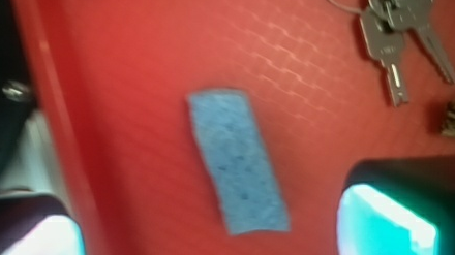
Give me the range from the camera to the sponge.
15.0 cm

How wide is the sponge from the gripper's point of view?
2.7 cm

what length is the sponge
6.7 cm

